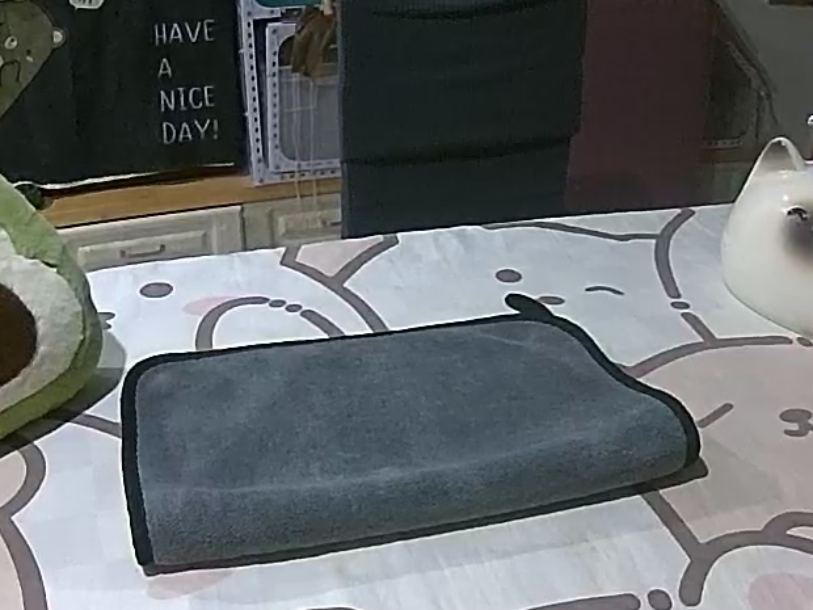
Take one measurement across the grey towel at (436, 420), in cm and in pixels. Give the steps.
Actual span: about 30.1 cm
Edges: (124, 473), (644, 385)
Apparent span = sqrt((644 - 124)^2 + (473 - 385)^2) = 527 px
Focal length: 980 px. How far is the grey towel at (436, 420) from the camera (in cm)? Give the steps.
Distance = focal length * actual span / apparent span = 980 * 30.1 / 527 = 56.0 cm
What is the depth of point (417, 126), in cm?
138.3
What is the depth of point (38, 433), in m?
0.570
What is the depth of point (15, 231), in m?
0.553
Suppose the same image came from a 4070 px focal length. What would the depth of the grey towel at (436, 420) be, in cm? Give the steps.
Distance = focal length * actual span / apparent span = 4070 * 30.1 / 527 = 232.5 cm
